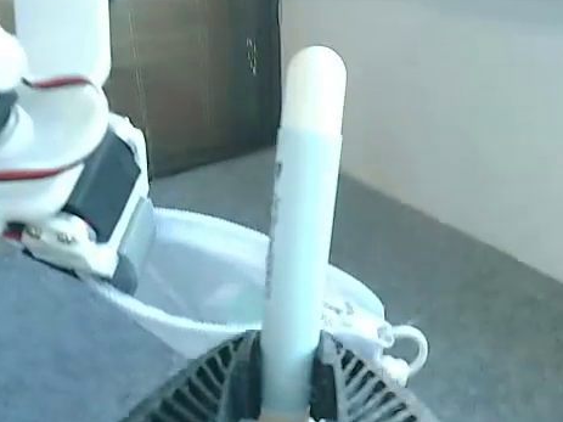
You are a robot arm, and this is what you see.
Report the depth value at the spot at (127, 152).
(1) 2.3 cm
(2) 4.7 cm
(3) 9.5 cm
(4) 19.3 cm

(4) 19.3 cm

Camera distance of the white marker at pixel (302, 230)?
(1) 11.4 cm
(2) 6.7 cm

(1) 11.4 cm

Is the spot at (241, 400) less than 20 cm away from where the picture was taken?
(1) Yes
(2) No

(1) Yes

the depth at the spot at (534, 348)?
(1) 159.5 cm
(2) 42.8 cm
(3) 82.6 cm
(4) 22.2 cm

(2) 42.8 cm

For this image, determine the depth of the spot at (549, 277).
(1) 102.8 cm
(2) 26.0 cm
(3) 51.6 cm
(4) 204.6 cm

(3) 51.6 cm

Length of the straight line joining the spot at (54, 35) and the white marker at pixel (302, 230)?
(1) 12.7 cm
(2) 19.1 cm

(1) 12.7 cm

